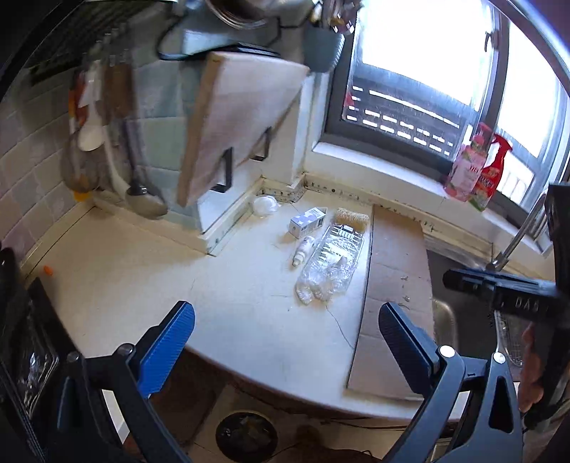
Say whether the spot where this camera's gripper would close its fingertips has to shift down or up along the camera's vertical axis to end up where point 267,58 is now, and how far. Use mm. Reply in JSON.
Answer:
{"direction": "up", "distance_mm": 271}

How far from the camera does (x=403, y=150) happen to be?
2.028 ft

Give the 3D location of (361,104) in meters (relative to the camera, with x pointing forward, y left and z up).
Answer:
(0.595, -0.258, 0.451)

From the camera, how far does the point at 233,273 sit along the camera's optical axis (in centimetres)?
41.2

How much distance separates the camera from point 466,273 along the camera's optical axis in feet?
0.469

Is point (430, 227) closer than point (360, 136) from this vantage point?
Yes

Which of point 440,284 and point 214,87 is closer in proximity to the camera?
point 214,87

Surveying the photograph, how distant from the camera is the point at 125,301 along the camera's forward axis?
13.07 inches

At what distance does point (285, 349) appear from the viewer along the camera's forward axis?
315mm

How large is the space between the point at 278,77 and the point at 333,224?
352 mm

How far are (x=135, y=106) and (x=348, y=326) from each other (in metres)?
0.535

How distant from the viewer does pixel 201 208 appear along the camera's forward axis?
389 mm

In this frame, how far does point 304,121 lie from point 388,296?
45.8 cm

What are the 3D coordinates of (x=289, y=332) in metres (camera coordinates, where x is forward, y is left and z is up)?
(0.337, -0.009, -0.149)

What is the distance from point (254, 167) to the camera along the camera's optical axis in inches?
21.21

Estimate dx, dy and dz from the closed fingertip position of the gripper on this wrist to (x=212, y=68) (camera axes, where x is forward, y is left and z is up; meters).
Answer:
(0.026, 0.069, 0.202)

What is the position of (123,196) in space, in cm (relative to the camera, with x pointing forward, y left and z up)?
(37.1, 34.0, 9.4)

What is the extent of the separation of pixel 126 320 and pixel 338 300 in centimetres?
39.7

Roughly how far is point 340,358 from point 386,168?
0.535 metres

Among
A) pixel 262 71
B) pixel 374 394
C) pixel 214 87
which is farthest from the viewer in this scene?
pixel 374 394

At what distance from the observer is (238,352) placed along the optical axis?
30.5 centimetres

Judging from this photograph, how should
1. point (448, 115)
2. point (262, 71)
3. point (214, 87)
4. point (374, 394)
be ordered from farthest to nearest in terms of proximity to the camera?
point (448, 115), point (374, 394), point (262, 71), point (214, 87)

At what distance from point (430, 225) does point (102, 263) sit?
35.85 inches

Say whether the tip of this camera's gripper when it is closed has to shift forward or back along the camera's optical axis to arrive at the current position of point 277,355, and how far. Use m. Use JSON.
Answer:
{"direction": "forward", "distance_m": 0.177}

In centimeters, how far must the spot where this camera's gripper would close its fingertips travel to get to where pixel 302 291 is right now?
27.1

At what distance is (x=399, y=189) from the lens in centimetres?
57.4

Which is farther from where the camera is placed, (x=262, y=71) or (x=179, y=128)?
(x=179, y=128)
